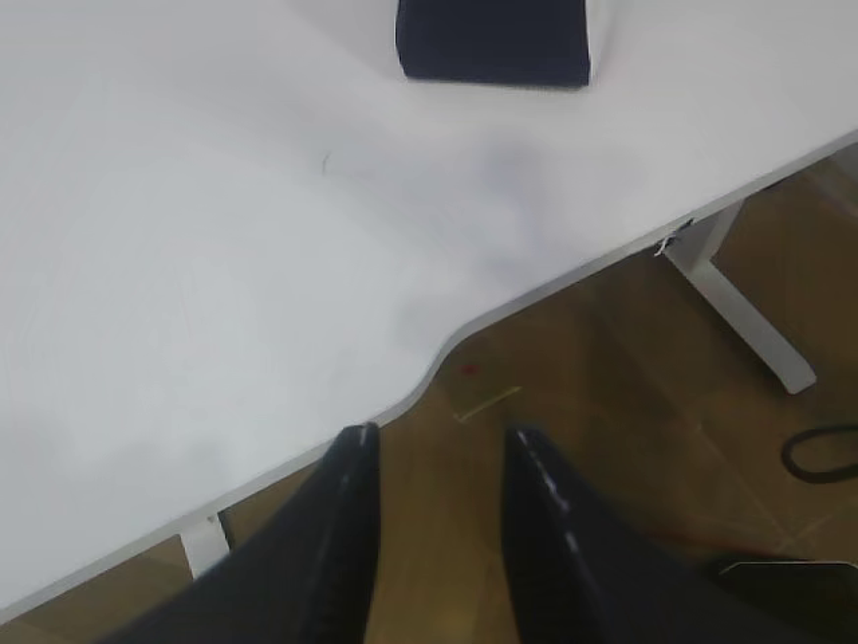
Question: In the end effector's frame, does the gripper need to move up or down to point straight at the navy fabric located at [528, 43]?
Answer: Up.

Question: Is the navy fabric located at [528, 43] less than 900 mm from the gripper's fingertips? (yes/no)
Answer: Yes.

